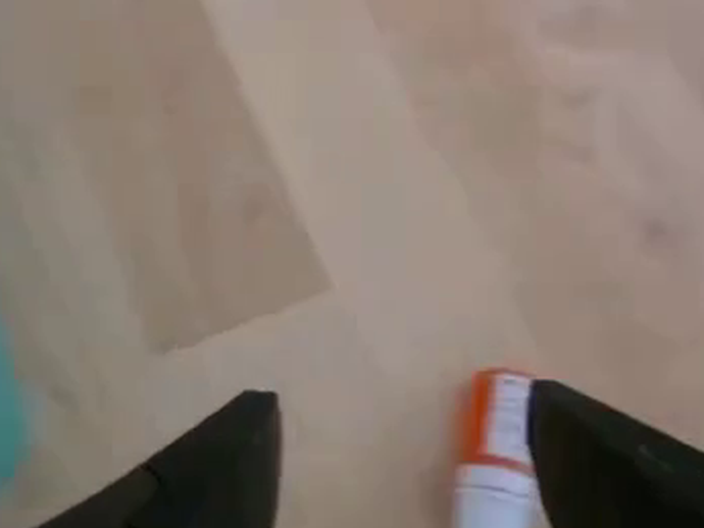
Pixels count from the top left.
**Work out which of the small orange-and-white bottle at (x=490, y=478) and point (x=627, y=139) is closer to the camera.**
the small orange-and-white bottle at (x=490, y=478)

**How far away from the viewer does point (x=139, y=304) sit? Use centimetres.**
around 15.9 cm

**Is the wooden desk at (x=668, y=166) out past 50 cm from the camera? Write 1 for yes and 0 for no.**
0

